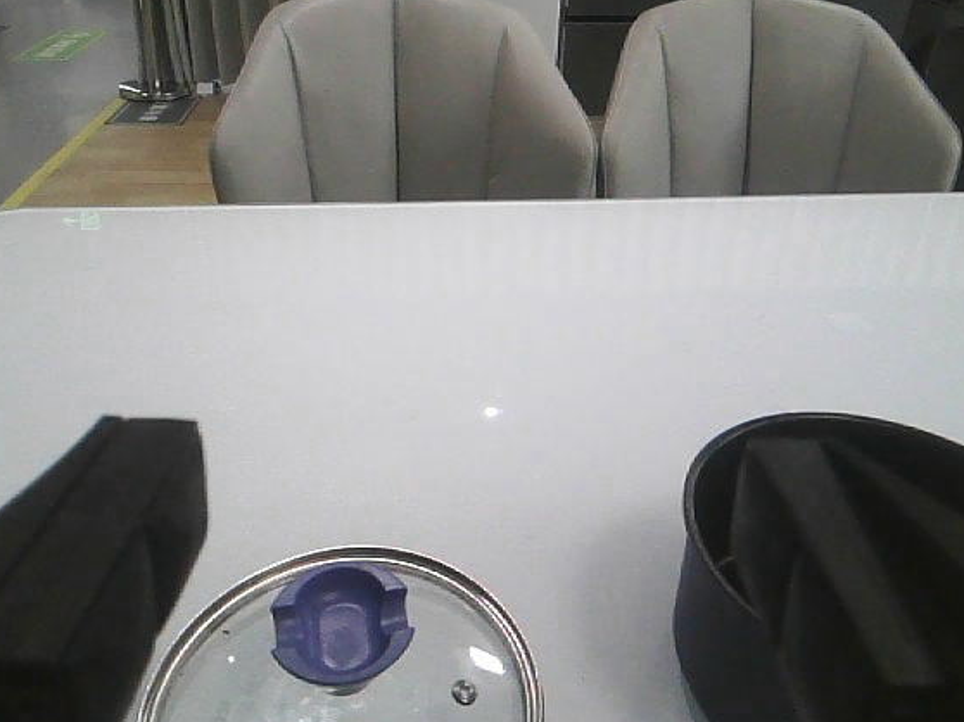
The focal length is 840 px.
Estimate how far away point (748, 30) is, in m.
1.20
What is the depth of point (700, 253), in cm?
80.7
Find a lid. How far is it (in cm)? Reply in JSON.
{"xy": [358, 641], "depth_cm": 34.7}
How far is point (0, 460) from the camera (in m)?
0.52
